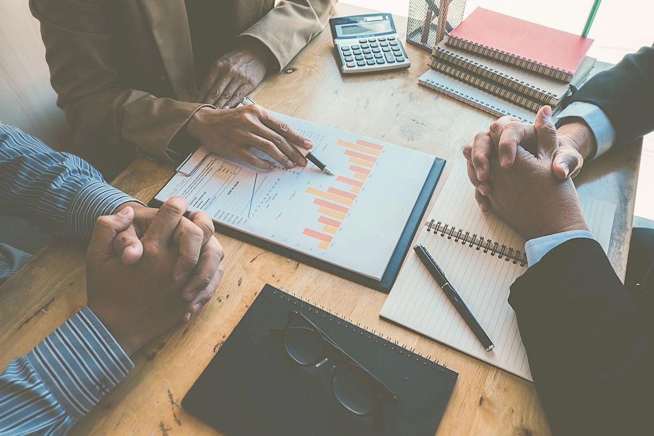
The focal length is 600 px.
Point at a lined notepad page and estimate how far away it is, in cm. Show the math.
Location: (472, 276)
Opposite edges: (421, 333), (582, 198)
Apparent size = √((582 - 421)² + (333 - 198)²) = 210 px
Actual size ≈ 21.3 cm
Distance = focal length × actual size / apparent size = 600 × 21.3 / 210 = 60.9 cm
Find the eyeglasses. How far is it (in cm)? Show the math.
Location: (343, 365)
Opposite edges: (287, 322), (377, 404)
Apparent size = √((377 - 287)² + (404 - 322)²) = 122 px
Actual size ≈ 11.2 cm
Distance = focal length × actual size / apparent size = 600 × 11.2 / 122 = 55.1 cm
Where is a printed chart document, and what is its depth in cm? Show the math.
Location: (316, 196)
Opposite edges: (161, 191), (414, 201)
Apparent size = √((414 - 161)² + (201 - 191)²) = 253 px
Actual size ≈ 29.0 cm
Distance = focal length × actual size / apparent size = 600 × 29.0 / 253 = 68.8 cm
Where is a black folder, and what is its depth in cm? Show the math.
Location: (347, 273)
Opposite edges: (148, 204), (417, 228)
Apparent size = √((417 - 148)² + (228 - 204)²) = 270 px
Actual size ≈ 28.9 cm
Distance = focal length × actual size / apparent size = 600 × 28.9 / 270 = 64.2 cm
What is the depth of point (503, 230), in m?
0.66
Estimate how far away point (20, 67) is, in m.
1.00
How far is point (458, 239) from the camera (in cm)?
64.5
